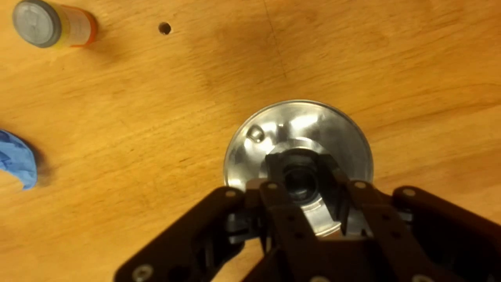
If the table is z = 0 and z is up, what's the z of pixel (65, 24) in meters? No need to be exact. 0.05 m
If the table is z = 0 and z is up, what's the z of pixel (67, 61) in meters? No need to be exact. 0.00 m
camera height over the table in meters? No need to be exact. 0.24 m
